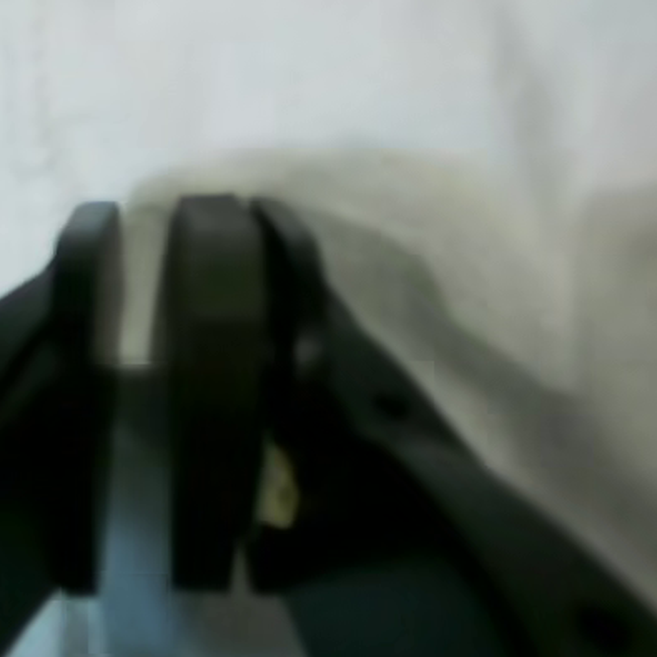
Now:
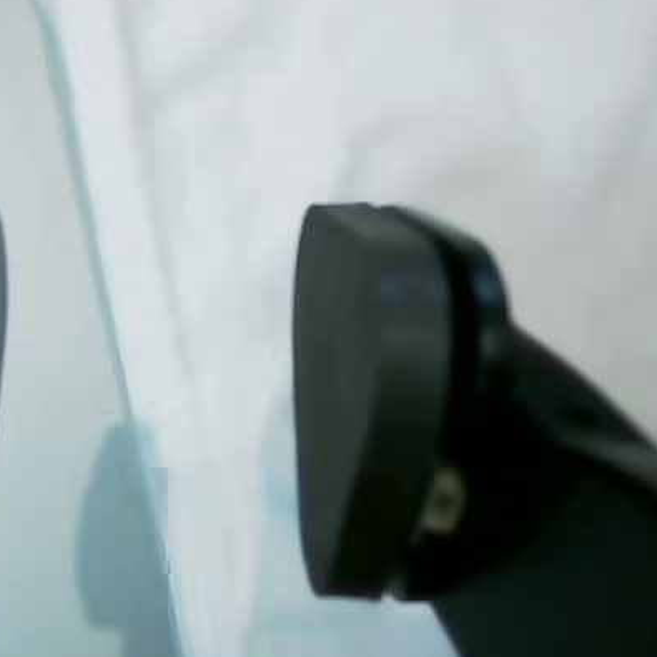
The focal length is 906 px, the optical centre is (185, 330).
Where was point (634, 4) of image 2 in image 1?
out of view
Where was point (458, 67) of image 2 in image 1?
out of view
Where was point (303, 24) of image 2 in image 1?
out of view
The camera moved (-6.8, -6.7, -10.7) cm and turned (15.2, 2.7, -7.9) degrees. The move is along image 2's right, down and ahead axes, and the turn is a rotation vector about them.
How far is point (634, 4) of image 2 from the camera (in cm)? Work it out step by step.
In image 1: out of view, so can't triangulate
Depth ≈ 23.4 cm
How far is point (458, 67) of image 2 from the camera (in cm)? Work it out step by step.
In image 1: out of view, so can't triangulate
Depth ≈ 23.5 cm
